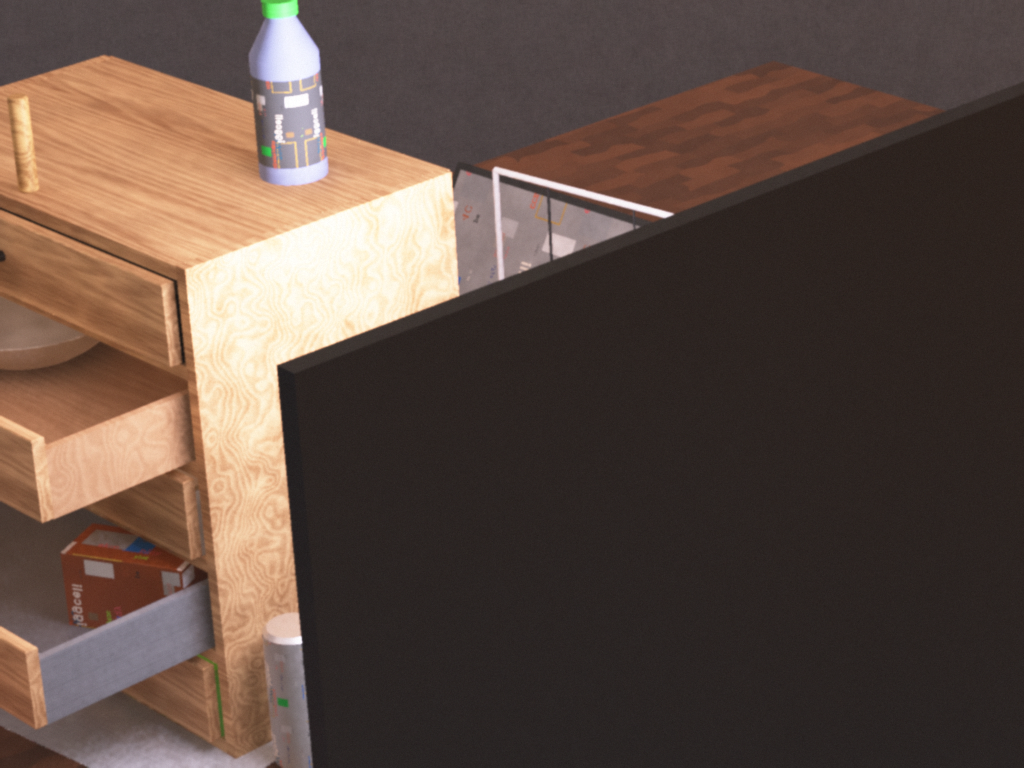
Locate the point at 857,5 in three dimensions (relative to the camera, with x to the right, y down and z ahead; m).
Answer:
(0.634, -0.695, 5.382)

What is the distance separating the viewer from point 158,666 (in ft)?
8.227

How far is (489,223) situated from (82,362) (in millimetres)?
808

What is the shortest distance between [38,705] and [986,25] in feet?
11.084

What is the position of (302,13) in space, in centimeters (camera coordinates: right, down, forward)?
(-37.9, -67.1, 531.2)

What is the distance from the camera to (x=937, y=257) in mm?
2367

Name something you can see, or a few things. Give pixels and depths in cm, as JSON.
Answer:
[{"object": "cylinder", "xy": [23, 143], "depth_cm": 253.8}]

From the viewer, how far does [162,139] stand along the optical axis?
267.0 cm

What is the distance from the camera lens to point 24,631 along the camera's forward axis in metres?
2.581

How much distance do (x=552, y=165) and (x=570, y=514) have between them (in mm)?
1767

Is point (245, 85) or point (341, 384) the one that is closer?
point (341, 384)

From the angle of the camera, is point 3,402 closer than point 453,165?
Yes

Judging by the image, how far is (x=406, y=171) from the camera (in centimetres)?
256.3

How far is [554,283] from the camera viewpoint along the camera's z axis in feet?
6.841

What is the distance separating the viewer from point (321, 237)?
8.108ft

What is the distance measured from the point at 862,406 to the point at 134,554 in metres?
0.651

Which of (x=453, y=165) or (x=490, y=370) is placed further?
(x=453, y=165)

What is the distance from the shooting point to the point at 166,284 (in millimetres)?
2395
